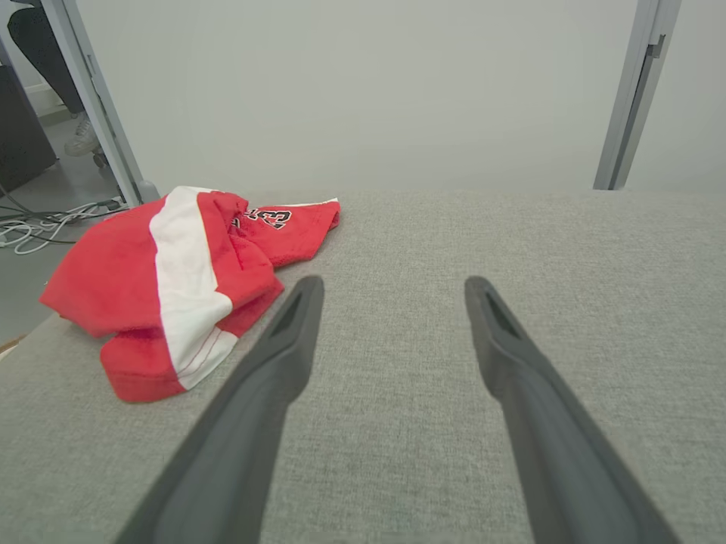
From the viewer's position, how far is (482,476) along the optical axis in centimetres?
16.0

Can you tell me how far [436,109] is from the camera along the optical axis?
640mm

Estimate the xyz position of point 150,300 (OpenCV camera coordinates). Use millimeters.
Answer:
(-133, 18, 248)

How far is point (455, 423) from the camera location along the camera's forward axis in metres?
0.180

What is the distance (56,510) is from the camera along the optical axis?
0.596 ft

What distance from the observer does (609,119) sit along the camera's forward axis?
1.893ft

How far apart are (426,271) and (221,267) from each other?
146mm

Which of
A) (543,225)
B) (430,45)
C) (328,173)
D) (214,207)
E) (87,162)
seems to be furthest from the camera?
(87,162)

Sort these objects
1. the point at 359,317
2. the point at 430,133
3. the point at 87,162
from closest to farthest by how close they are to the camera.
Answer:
1. the point at 359,317
2. the point at 430,133
3. the point at 87,162

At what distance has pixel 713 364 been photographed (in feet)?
0.586

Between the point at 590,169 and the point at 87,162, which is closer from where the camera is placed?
the point at 590,169

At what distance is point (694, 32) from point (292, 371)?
76.8 centimetres

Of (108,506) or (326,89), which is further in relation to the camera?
(326,89)

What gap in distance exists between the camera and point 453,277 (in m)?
0.267

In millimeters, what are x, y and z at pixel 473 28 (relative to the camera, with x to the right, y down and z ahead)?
(173, -388, 556)

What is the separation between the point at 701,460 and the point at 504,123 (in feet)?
1.965

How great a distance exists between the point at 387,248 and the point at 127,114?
0.764 meters

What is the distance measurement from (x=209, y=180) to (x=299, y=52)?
0.352 meters

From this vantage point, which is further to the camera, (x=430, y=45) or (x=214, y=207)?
(x=430, y=45)

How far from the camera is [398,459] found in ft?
0.565

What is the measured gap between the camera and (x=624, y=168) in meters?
0.624

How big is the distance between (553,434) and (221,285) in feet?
0.733

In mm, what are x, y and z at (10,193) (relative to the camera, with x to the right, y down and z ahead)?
(-1461, -329, 1623)
